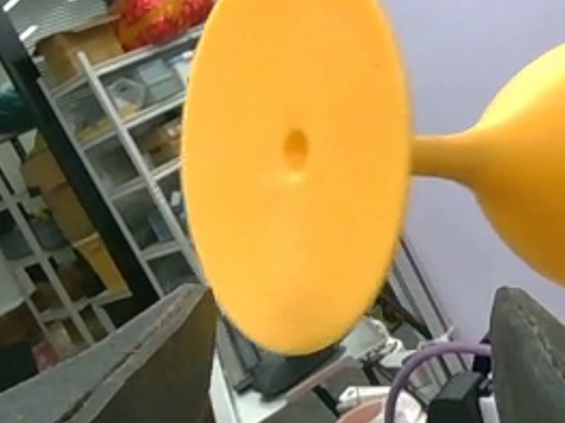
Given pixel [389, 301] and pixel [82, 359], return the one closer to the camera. pixel [82, 359]
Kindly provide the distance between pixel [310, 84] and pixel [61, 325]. 4.61 m
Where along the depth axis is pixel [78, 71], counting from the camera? 4.34 m
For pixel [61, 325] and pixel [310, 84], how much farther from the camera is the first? 4.42 m
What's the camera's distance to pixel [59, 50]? 4.35 m
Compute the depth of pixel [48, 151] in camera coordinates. 4.49 m
